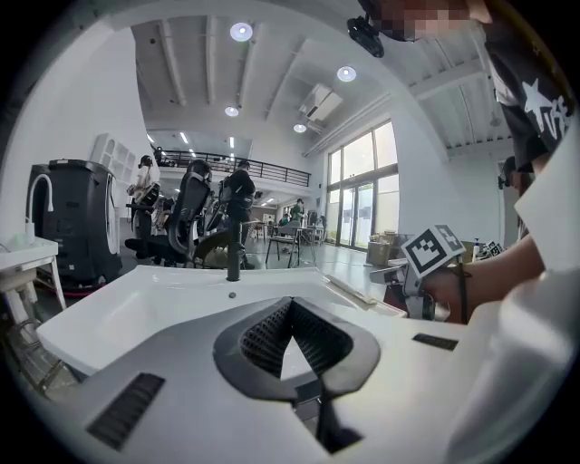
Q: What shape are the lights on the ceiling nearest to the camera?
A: They are round.
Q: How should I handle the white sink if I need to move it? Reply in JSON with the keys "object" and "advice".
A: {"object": "white sink", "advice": "Support it from underneath with both hands, avoid pulling on the faucet, and don't knock its edges."}
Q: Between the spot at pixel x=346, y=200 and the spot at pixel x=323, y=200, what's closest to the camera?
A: The spot at pixel x=346, y=200 is nearer the lens.
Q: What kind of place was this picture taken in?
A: It is a bright, high-ceilinged indoor workspace with white walls and tall windows.
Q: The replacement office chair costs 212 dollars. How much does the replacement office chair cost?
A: 212 dollars
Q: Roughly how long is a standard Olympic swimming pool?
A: 50 metres
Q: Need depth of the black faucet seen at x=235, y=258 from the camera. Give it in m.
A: Depth: 0.40 metres.
